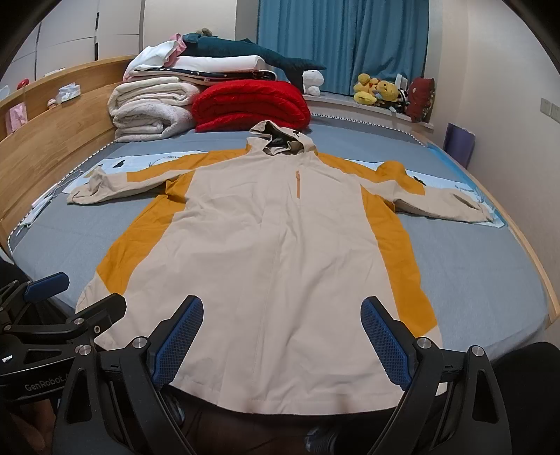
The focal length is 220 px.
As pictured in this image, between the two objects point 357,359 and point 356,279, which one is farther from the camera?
point 356,279

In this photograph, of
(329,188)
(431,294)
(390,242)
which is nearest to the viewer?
(431,294)

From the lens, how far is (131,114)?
826mm

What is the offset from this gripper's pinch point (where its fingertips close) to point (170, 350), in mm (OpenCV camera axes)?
(-47, 10, -57)

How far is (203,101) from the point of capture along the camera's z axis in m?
0.806

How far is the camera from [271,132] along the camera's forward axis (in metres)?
0.795

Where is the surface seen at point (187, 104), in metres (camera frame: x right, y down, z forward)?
(-0.467, -0.664, 0.861)

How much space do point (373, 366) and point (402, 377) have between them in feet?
0.679

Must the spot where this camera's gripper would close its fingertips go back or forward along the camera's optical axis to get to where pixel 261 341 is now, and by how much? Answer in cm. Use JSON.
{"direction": "forward", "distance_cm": 11.8}

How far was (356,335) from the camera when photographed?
0.256 metres

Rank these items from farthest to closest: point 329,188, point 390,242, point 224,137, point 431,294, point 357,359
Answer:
point 224,137 > point 329,188 > point 390,242 > point 431,294 > point 357,359

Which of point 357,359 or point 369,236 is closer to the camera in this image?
point 357,359

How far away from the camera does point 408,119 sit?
115.6cm

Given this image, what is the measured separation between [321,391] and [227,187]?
0.465 m

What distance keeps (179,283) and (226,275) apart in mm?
76

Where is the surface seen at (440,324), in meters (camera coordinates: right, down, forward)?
(0.264, 0.145, 0.267)

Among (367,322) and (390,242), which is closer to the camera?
(367,322)

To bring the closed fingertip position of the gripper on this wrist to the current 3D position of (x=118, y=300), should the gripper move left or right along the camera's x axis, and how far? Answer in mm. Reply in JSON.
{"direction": "left", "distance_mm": 110}

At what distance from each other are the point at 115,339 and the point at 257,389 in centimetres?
21.7

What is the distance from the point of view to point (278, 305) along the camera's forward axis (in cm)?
28.3

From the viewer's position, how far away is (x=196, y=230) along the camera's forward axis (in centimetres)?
39.2

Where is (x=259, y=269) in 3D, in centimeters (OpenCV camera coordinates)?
(-3.3, 4.9, 32.4)

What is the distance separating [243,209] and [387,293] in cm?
32.4

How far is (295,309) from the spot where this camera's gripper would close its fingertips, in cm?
16.4

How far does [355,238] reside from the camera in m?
0.396

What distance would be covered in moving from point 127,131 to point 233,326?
4.155 ft

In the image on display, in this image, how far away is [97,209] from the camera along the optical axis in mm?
459
